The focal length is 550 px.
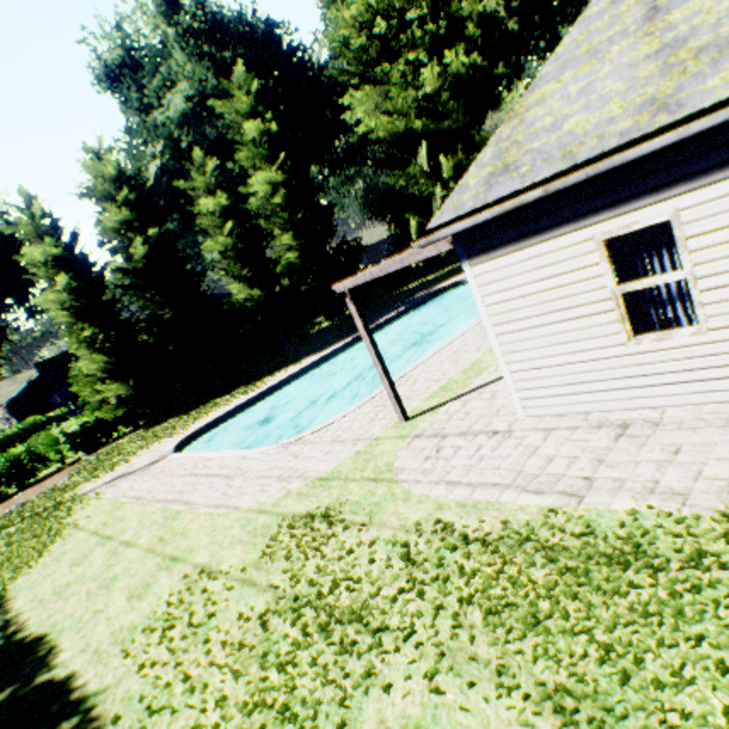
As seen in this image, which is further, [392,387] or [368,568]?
[392,387]

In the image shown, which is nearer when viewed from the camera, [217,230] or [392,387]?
[392,387]

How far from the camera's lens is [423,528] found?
23.1 feet

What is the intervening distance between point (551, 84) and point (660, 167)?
2329 millimetres

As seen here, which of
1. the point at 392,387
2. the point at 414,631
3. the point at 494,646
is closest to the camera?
the point at 494,646

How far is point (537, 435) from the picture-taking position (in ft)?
27.0

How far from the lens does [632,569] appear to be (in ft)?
15.2

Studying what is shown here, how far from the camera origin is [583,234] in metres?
7.19

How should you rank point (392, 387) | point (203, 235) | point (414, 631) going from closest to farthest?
point (414, 631) < point (392, 387) < point (203, 235)

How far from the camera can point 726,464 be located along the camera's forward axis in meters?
5.60

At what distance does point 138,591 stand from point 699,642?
8.43m

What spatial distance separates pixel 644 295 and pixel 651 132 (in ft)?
7.12

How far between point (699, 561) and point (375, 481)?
5480mm

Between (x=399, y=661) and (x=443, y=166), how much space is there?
31329mm

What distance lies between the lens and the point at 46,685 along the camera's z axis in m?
7.37

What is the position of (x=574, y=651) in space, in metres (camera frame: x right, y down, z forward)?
(1.71, 2.32, 4.14)

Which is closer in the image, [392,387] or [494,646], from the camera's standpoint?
[494,646]

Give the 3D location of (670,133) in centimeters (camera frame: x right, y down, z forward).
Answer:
(330, -245, 595)

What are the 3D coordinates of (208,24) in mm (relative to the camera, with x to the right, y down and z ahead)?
(-11521, -25240, 43907)

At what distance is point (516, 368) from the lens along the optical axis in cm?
877

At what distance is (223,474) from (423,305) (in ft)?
65.0

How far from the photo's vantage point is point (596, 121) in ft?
22.0

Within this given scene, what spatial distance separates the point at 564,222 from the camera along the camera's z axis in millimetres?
7297
